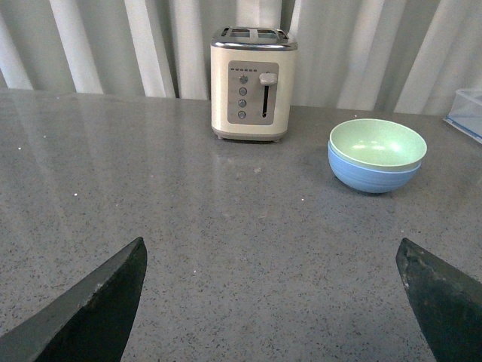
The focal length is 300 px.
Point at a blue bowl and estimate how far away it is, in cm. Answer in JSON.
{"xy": [373, 181], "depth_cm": 41.0}
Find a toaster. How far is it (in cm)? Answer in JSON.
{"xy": [253, 59], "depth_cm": 48.7}
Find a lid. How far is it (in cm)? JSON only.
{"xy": [221, 38], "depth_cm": 50.2}
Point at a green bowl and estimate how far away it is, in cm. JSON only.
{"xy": [380, 145], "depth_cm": 49.9}
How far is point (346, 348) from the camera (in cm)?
25.4
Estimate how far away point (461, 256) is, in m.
0.349
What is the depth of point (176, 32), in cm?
71.6
